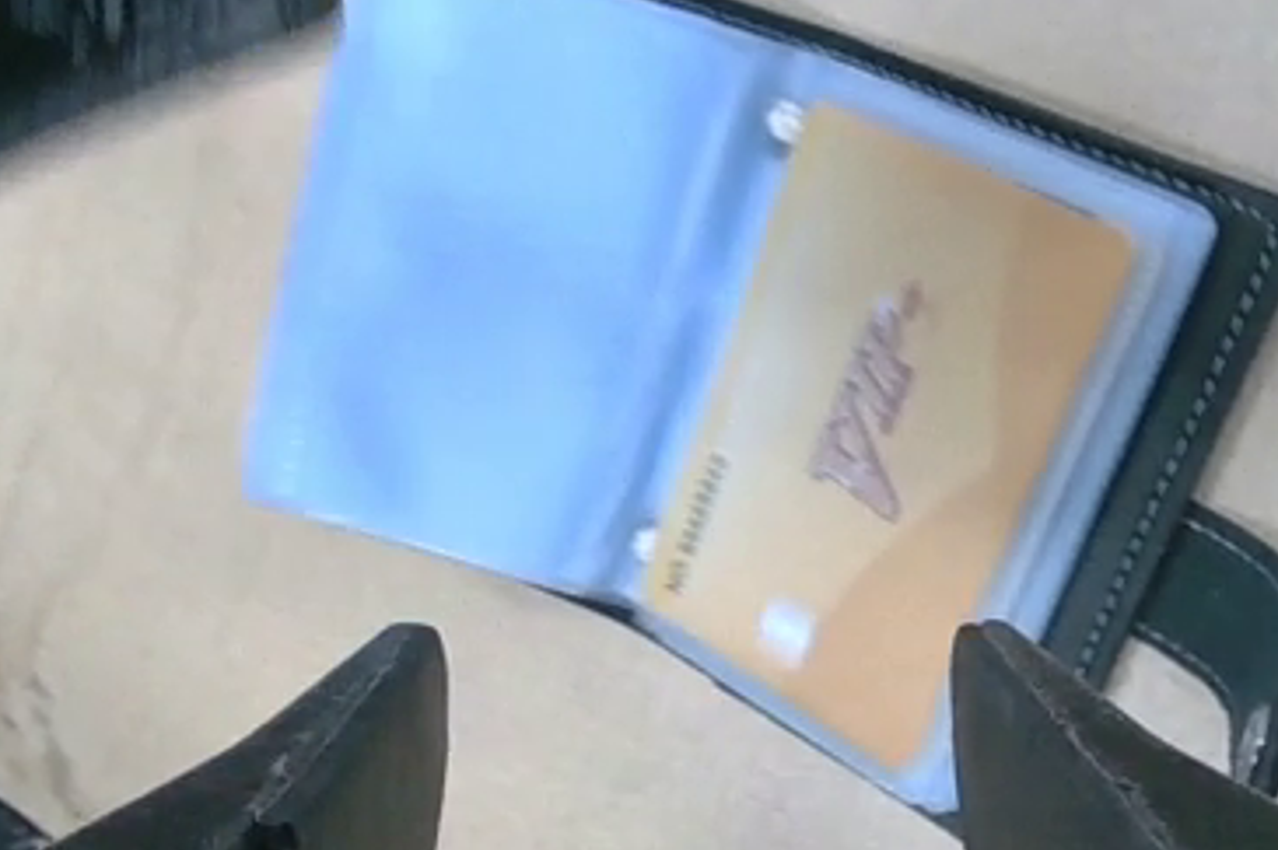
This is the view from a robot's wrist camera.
(1) how far is the gold card at (x=936, y=288) from the black card holder at (x=1181, y=585) in real life
[inches] Say it as you would aloud.
Solution: two inches
(2) Length of the gold card at (x=936, y=288) (longest side)? [inches] Say it as you would aloud.
Solution: three inches
